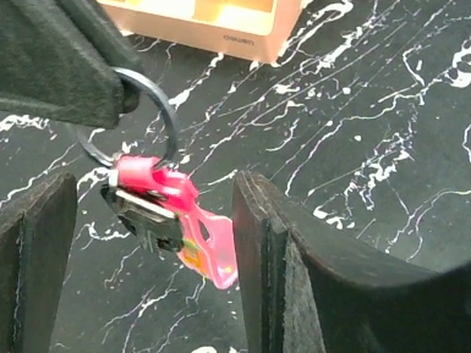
[request] Can you tell me the distance from the gripper's fingers to the bright pink tag? Answer in centimetres. No need to be exact.
[reply] 3 cm
